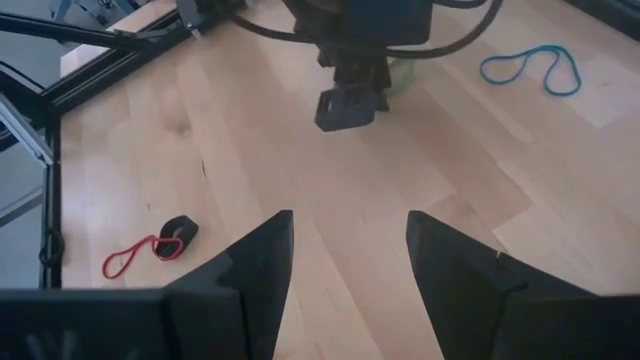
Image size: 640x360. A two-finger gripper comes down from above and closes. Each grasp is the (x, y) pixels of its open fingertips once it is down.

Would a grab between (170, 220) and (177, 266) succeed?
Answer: Yes

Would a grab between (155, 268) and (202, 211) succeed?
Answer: Yes

